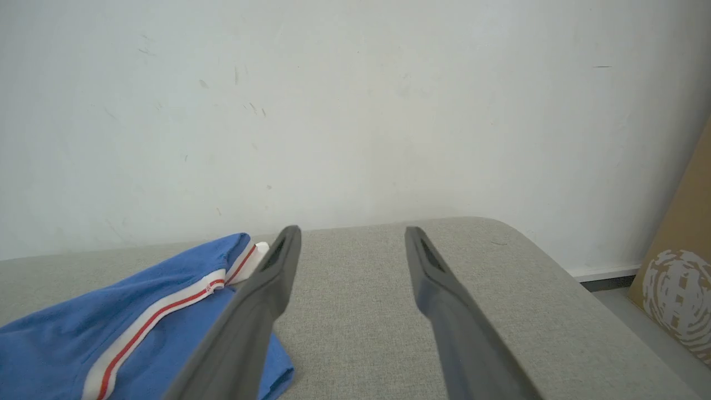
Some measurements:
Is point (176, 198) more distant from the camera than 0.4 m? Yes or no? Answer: yes
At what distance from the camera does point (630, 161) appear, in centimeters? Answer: 58.6 cm
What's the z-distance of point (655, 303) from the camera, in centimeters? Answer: 61.3 cm
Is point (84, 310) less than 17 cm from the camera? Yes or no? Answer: no
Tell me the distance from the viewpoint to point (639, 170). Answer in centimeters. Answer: 59.7 cm
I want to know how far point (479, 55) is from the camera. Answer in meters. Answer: 0.484 m
